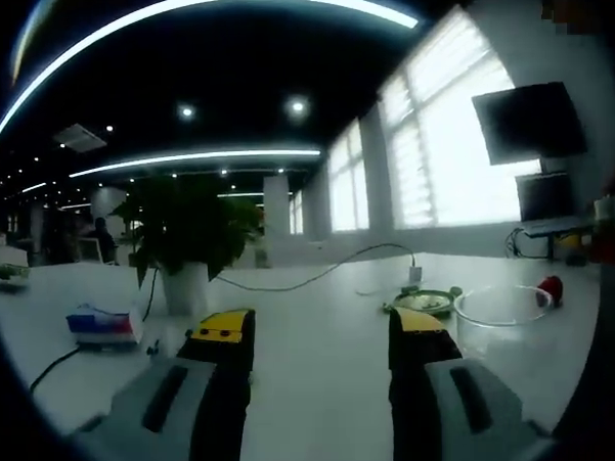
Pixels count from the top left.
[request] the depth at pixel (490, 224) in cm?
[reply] 110.5
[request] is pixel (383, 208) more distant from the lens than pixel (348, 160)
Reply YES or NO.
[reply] NO
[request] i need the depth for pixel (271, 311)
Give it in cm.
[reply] 48.1
